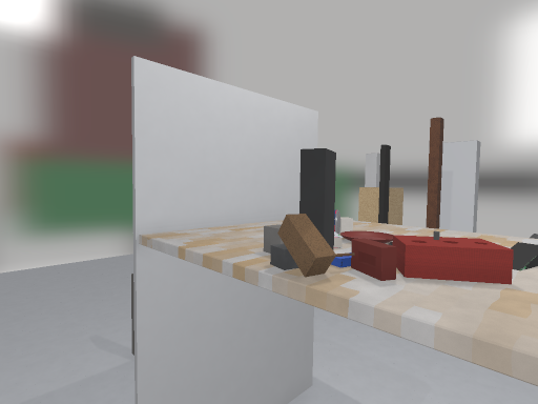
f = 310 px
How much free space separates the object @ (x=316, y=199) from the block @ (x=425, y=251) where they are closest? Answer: 121 millimeters.
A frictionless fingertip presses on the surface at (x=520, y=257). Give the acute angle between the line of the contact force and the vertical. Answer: 18 degrees.
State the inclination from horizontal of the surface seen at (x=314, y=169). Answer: 90 degrees.
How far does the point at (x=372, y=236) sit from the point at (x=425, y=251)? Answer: 413 millimeters.
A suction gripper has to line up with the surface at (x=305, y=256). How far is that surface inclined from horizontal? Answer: 90 degrees.
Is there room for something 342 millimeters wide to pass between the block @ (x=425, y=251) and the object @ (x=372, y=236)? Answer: No.
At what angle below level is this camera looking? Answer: 3 degrees.
